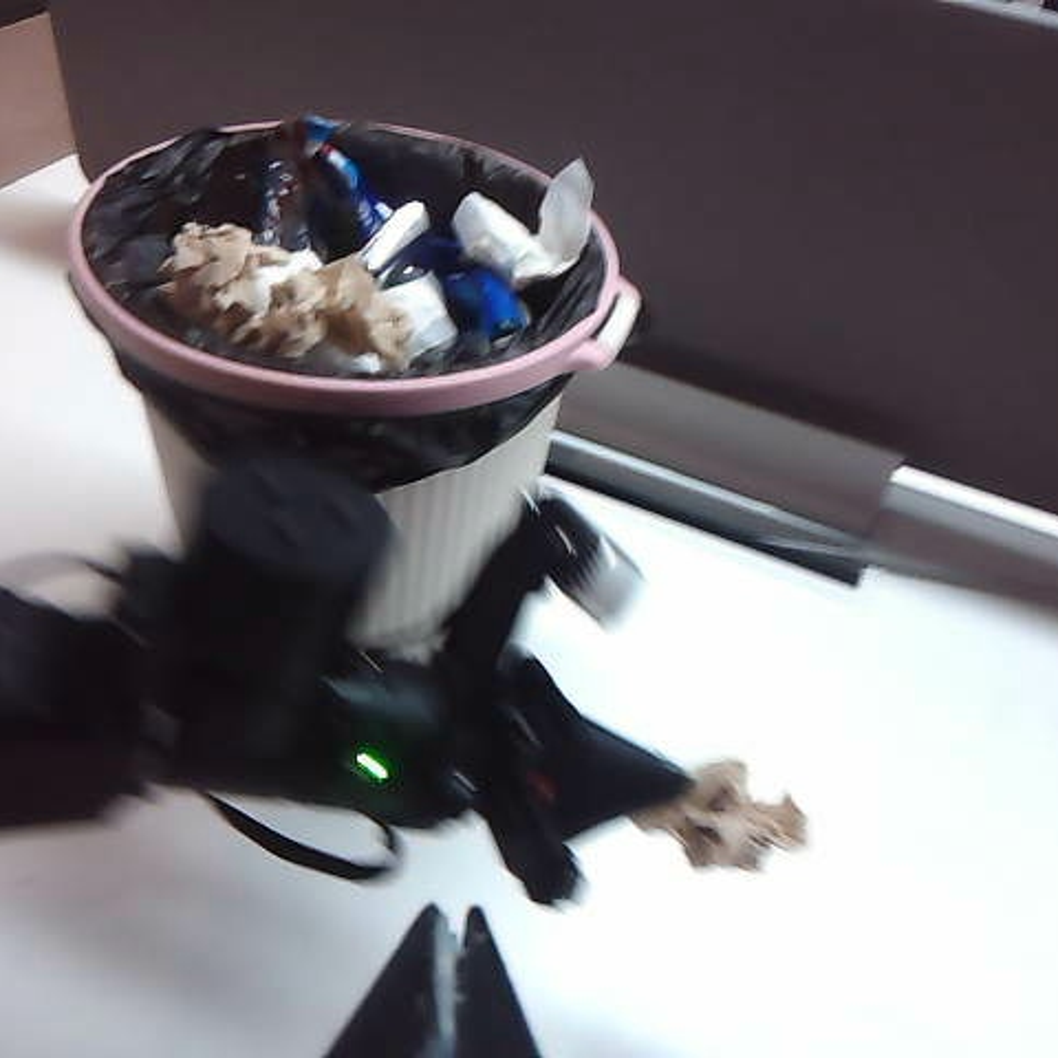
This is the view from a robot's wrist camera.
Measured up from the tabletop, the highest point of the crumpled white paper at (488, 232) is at 28 centimeters.
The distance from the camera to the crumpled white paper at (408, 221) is 47 centimeters.
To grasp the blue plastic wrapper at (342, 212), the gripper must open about 3 centimeters.
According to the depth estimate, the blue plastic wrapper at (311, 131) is 50 centimeters from the camera.
